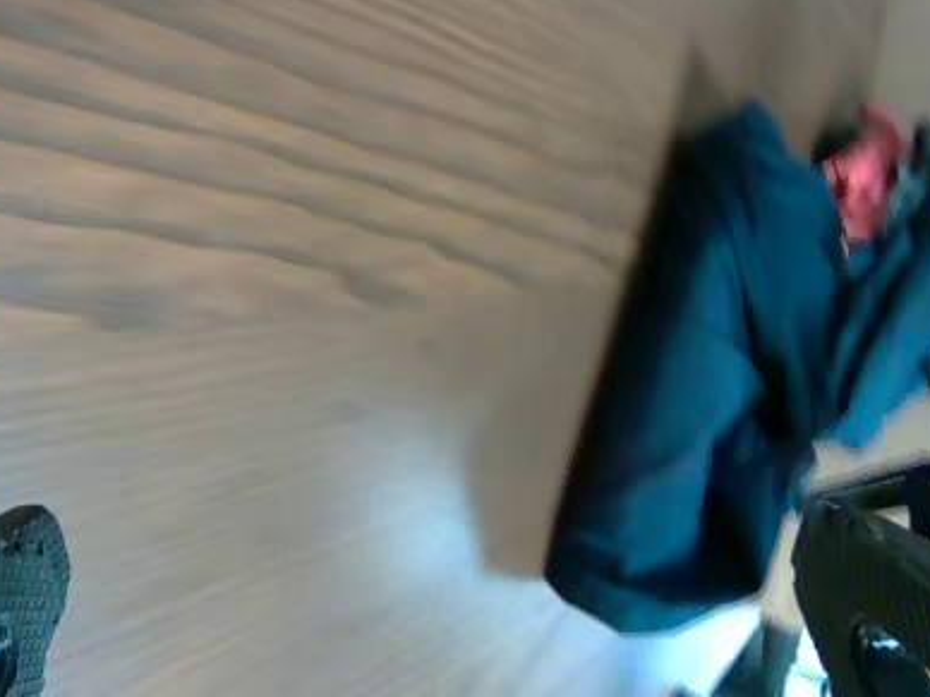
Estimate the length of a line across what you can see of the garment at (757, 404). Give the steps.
True size ≈ 23.6 cm
Edge pixels: (686, 620), (830, 188)
Size in the image = √((830 − 686)² + (620 − 188)²) = 455 px
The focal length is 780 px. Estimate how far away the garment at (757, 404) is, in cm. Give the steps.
Depth = focal length × true size / size in the image = 780 × 23.6 / 455 = 40.5 cm
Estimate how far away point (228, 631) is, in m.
0.225
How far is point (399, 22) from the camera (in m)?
0.236
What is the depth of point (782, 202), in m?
0.399
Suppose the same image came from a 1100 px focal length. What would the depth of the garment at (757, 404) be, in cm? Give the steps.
Depth = focal length × true size / size in the image = 1100 × 23.6 / 455 = 57.1 cm
